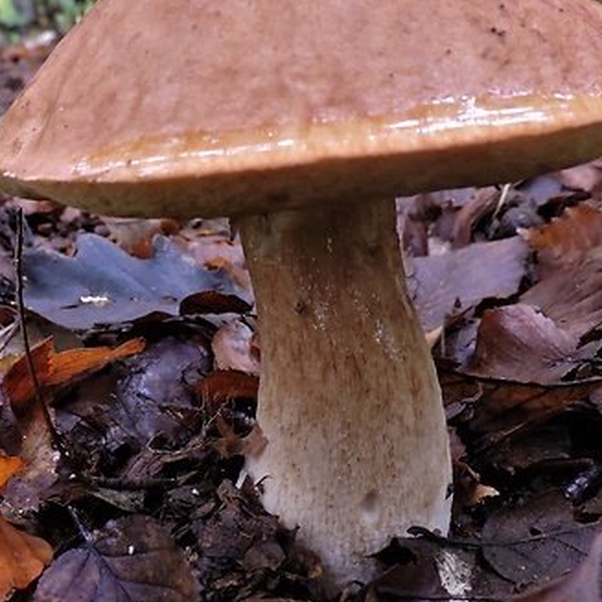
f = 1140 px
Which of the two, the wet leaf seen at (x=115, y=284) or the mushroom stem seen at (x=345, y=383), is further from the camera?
the wet leaf

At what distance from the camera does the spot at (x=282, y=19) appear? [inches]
8.2 in

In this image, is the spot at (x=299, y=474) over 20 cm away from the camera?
yes

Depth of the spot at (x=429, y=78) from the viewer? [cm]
19.6 cm

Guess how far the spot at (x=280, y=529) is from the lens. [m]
0.260 m

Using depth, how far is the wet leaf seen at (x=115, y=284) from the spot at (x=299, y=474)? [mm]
131 mm

